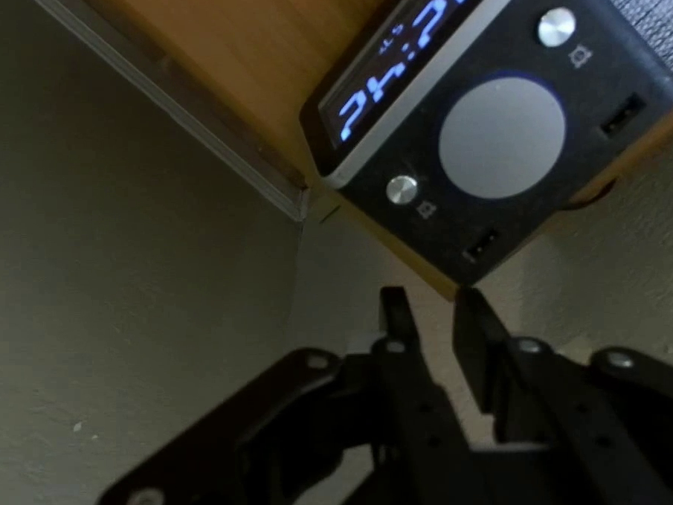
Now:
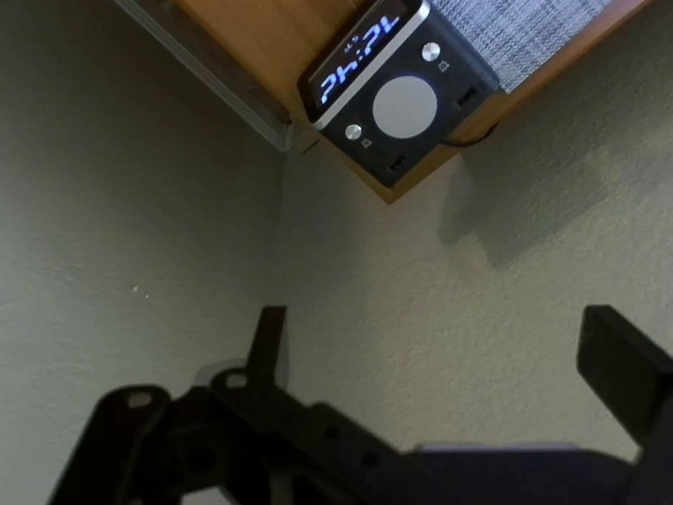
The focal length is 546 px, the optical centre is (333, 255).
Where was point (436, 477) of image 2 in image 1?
on the gripper
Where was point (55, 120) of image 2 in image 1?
out of view
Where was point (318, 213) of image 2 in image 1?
[341, 299]
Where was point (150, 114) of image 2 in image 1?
[129, 181]
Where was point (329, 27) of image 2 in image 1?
[352, 20]
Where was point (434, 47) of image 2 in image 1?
[564, 17]
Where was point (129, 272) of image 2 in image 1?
[70, 402]
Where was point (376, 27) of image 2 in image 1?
[439, 1]
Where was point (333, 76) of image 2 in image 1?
[361, 95]
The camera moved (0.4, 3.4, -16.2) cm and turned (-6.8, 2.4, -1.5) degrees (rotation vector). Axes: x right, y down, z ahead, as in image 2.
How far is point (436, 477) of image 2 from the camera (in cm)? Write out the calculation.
Match in image 1: it moves with the camera, so can't triangulate
Depth by eye: about 8.2 cm
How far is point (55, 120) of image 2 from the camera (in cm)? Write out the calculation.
Match in image 1: out of view, so can't triangulate
Depth by eye: about 57.1 cm
